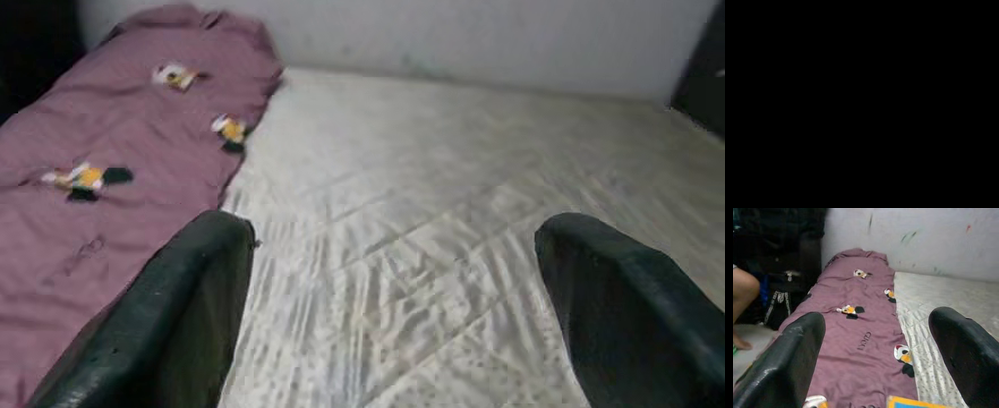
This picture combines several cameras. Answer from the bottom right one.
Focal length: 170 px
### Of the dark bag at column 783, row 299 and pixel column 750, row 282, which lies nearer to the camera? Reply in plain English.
Closer: pixel column 750, row 282

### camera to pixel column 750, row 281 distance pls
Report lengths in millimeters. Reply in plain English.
Approximately 851 mm.

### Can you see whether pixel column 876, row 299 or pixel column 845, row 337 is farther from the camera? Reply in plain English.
Pixel column 876, row 299, by depth.

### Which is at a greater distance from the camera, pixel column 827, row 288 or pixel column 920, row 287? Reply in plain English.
The farther one is pixel column 920, row 287.

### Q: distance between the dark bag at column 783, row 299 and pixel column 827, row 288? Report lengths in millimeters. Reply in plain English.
357 mm or so.

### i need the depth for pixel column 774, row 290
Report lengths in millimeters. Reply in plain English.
1107 mm.

